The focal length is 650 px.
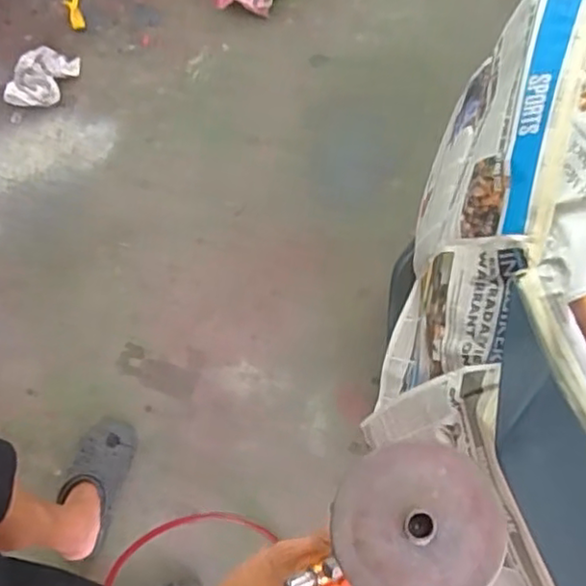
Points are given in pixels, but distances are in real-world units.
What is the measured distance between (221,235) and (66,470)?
23.59 inches

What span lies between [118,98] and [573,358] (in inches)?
52.21

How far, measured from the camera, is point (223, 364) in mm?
1400

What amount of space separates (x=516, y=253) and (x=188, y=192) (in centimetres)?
93.3

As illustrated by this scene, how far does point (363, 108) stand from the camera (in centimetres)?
158.9

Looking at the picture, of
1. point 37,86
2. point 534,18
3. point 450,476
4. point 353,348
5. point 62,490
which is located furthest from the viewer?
point 37,86

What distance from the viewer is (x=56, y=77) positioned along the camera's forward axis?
5.353 ft

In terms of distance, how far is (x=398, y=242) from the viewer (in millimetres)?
1452

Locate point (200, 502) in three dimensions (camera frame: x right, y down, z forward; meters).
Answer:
(-0.188, 0.429, 1.307)

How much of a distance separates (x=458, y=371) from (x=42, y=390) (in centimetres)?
95.6

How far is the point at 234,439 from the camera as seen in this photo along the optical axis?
1.352 m

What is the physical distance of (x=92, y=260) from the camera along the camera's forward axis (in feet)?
4.858

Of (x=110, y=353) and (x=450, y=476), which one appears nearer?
(x=450, y=476)

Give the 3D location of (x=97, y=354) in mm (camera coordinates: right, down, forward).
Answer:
(-416, 135, 1409)

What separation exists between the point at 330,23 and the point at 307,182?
1.411 ft

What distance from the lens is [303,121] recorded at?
5.231 feet

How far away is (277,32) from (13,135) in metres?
0.678

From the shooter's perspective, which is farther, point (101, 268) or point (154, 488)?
point (101, 268)

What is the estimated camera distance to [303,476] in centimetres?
129.9

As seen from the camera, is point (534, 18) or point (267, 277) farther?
point (267, 277)

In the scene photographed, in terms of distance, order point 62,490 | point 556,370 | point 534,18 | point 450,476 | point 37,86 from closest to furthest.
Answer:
point 450,476 → point 556,370 → point 534,18 → point 62,490 → point 37,86

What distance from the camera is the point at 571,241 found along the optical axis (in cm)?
68.9

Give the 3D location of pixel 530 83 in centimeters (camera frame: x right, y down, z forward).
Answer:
(27.4, -23.9, 77.0)
